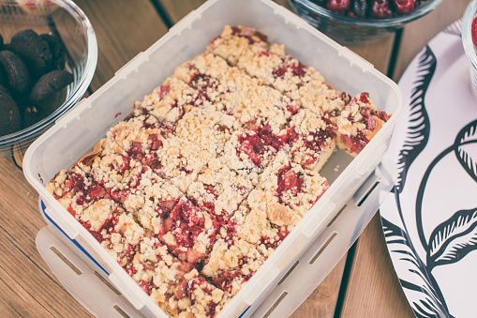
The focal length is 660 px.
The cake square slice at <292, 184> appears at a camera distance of 0.549 m.
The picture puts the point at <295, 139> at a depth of 0.568 m.
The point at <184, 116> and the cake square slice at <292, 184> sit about 0.114 m from each other.
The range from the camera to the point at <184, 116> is 0.579 m.
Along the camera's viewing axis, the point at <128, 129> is 0.568 m out.
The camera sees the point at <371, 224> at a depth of 0.582 m.
